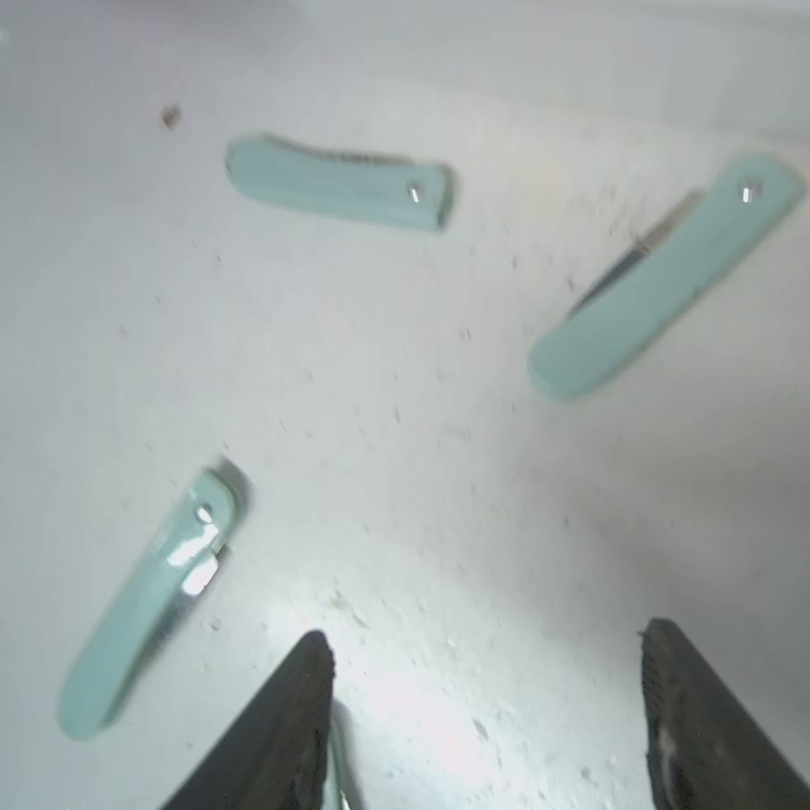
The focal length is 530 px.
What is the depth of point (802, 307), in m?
0.161
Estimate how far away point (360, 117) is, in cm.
21.7
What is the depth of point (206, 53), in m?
0.246
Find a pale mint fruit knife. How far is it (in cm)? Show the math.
Pixel: (685, 252)
Opposite edges: (538, 389), (782, 165)
Apparent size = √((782 − 538)² + (389 − 165)²) = 331 px
Physical size ≈ 10.2 cm
Depth = focal length × physical size / apparent size = 530 × 10.2 / 331 = 16.3 cm
